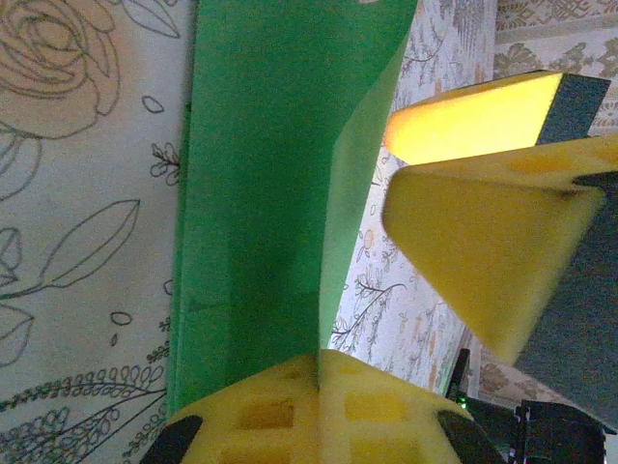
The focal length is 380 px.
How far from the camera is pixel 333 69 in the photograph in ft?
0.344

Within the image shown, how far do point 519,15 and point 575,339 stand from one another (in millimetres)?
612

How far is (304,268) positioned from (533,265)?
5.8 cm

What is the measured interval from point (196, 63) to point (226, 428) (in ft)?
0.230

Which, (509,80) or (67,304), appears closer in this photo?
(67,304)

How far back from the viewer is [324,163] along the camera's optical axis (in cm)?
10.5

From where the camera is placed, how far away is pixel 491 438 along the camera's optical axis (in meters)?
0.381

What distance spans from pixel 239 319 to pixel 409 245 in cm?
4.6

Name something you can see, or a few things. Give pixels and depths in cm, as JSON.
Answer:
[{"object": "paper plane", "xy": [262, 193], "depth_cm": 9.6}]

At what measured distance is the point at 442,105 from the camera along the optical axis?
5.54 inches

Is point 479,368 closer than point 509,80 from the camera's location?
No

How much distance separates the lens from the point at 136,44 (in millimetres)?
67

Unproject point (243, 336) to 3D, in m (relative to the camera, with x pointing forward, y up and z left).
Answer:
(0.096, -0.027, 0.018)

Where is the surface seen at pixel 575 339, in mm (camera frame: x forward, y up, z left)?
(63, -18, -45)

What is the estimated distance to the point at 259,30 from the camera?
90 mm

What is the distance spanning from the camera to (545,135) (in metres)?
0.140

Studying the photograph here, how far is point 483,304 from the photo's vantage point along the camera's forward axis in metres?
0.068

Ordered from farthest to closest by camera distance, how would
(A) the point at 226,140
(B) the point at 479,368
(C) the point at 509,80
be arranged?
1. (B) the point at 479,368
2. (C) the point at 509,80
3. (A) the point at 226,140
